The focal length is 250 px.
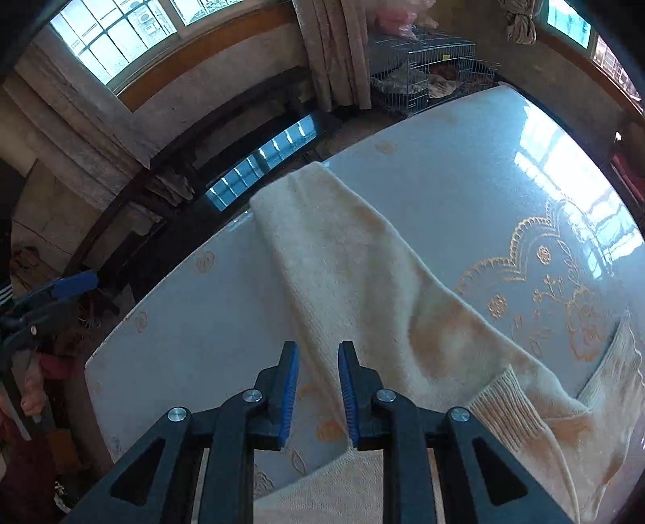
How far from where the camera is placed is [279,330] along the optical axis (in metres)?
0.221

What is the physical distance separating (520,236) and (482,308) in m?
0.099

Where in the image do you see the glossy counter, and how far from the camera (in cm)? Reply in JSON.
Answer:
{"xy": [464, 169], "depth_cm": 23.4}

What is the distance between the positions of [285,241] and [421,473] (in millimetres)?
211

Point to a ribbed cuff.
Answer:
(508, 407)

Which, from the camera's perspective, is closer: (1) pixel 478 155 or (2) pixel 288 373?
(2) pixel 288 373

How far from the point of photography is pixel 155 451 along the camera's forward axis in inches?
1.87

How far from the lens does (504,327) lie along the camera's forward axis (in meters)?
0.179

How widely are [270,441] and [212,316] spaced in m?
0.206

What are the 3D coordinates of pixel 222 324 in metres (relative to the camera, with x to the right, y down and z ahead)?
(-0.101, 0.044, 0.238)

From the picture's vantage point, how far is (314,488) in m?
0.155

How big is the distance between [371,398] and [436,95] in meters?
1.767

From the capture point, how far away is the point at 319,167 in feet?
0.845

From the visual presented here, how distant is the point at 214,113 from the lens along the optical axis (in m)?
0.980

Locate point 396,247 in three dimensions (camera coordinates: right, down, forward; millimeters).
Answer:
(66, -29, 206)

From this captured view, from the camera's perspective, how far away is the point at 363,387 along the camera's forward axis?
0.273 feet

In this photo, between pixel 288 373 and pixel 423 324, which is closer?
pixel 288 373

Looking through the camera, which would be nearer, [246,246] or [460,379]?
[460,379]

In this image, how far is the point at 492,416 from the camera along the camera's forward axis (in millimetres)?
143
